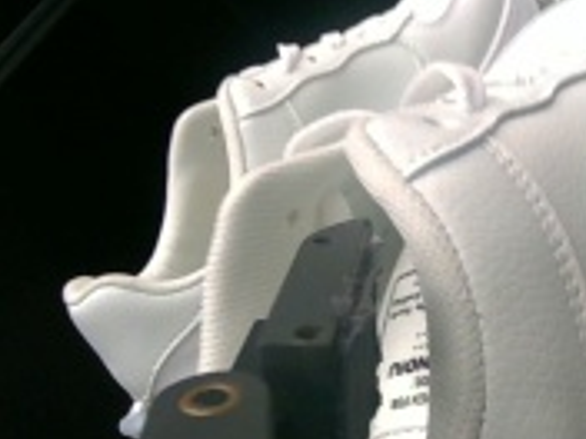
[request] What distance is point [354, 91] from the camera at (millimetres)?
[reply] The camera is 297 millimetres from point [354, 91].
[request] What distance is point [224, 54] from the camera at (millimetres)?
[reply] The camera is 1534 millimetres from point [224, 54].
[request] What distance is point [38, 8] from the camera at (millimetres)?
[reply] The camera is 1327 millimetres from point [38, 8].
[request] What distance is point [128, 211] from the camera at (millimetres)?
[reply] The camera is 1382 millimetres from point [128, 211].
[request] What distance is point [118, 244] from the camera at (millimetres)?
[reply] The camera is 1364 millimetres from point [118, 244].
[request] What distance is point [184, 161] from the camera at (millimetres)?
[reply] The camera is 320 millimetres from point [184, 161].
